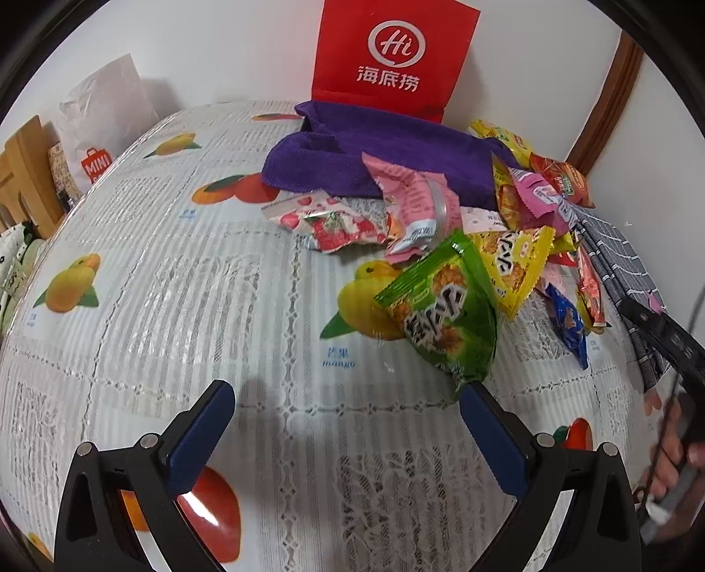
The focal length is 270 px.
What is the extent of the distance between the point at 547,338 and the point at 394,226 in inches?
6.02

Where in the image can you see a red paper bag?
[392, 57]

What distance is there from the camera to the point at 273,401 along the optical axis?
122mm

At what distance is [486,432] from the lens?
0.08 meters

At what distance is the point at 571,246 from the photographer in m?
0.16

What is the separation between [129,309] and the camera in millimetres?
132

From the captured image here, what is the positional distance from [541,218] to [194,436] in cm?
22.0

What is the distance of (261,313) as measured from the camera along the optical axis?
0.15 m

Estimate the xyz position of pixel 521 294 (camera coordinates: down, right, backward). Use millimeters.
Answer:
(-8, 120, -160)

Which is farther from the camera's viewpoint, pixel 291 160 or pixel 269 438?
pixel 291 160

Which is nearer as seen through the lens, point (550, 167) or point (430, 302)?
point (430, 302)

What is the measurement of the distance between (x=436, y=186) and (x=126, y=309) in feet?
0.73

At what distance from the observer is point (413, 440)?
4.79 inches

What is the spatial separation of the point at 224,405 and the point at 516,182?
0.23 metres

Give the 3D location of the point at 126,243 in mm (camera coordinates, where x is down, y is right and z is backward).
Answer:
(-51, -180, -162)

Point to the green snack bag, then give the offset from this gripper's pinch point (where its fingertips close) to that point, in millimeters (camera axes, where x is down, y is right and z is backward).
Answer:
(443, 312), offset (-32, 46, 7)

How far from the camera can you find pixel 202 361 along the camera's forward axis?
0.13m

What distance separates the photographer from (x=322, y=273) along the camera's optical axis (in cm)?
17.3

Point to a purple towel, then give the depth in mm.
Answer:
(379, 149), 300 mm

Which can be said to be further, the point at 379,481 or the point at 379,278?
the point at 379,278
